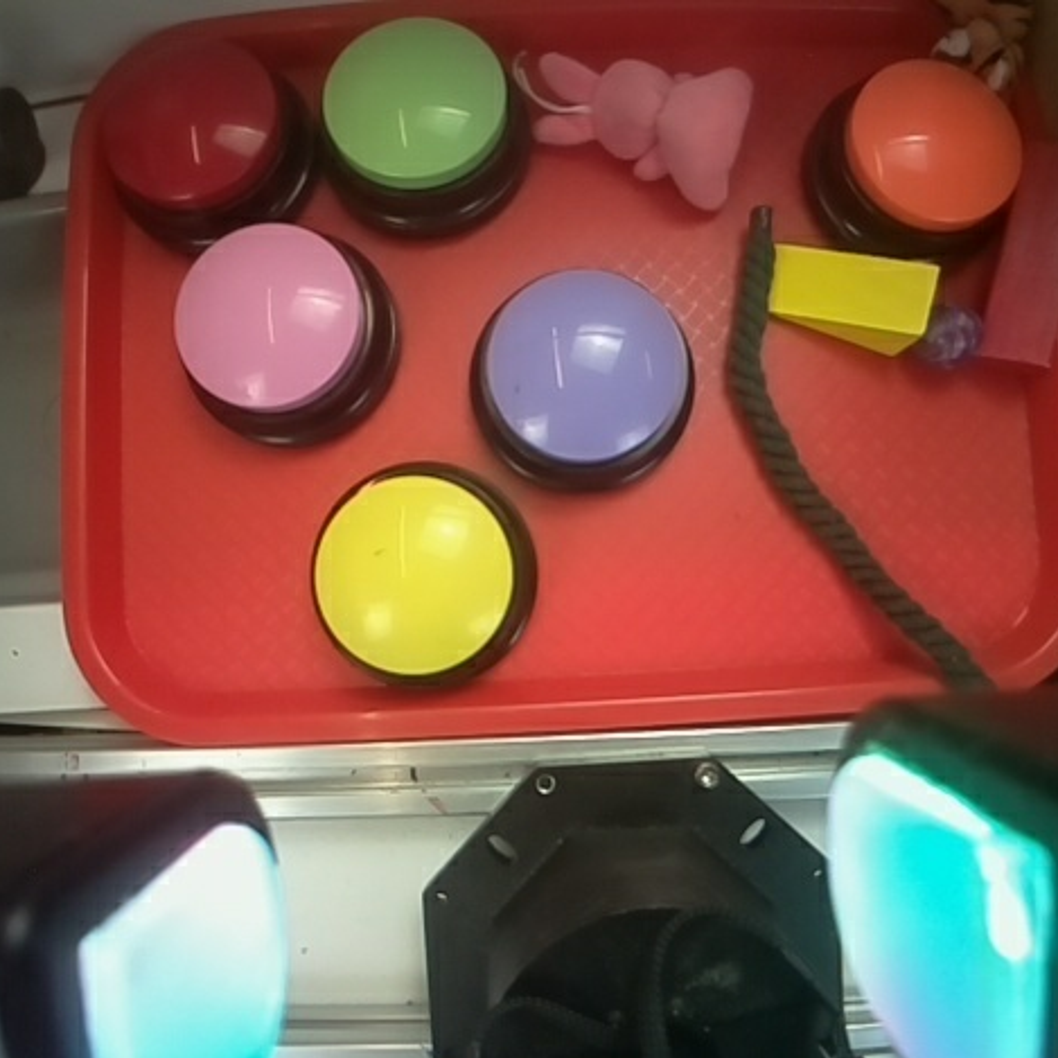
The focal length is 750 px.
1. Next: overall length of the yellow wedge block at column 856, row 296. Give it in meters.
0.063 meters.
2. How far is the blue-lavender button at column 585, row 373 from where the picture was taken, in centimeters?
27.0 centimeters.
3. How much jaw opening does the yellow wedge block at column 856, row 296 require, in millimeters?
35 millimeters.
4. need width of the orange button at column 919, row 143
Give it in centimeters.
7.0 centimeters.
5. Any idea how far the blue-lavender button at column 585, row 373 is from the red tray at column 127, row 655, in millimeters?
218 millimeters.
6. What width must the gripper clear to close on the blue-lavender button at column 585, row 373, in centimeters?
8.1 centimeters.
